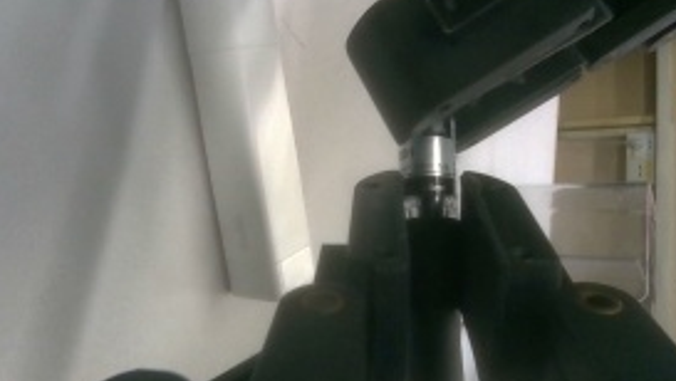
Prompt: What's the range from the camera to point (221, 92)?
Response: 14.5 centimetres

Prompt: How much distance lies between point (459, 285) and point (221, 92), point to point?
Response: 8.6 centimetres

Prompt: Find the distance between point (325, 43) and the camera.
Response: 20.7 centimetres

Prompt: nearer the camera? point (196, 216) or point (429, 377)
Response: point (429, 377)

